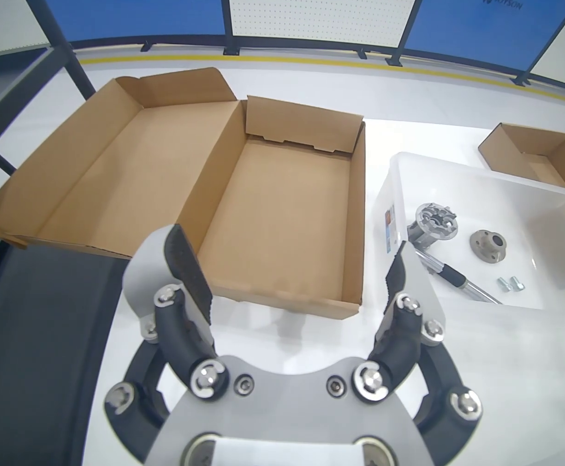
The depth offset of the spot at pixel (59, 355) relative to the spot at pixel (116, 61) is -4ft.
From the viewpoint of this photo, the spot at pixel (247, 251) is 1ft away.
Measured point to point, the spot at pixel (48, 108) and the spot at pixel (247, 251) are 6ft apart.
